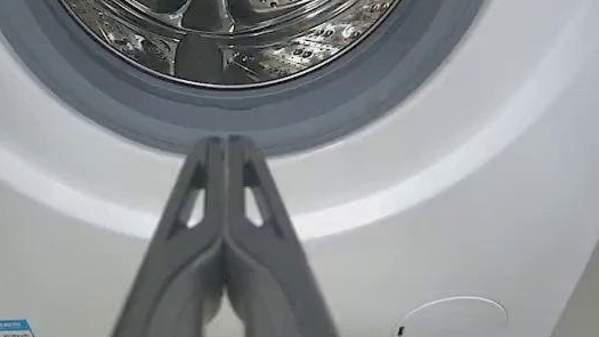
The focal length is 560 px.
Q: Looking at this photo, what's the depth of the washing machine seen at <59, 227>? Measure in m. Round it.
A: The camera is 0.45 meters from the washing machine seen at <59, 227>.
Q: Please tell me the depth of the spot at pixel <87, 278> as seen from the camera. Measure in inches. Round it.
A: Roughly 20 inches from the viewpoint.
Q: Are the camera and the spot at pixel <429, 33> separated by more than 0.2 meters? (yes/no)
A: Yes.
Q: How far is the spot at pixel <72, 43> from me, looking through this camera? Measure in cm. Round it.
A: Estimated at 41 centimeters.
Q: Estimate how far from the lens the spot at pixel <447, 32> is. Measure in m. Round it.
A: It's about 0.39 meters away.
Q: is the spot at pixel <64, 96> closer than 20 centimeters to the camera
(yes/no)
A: No.
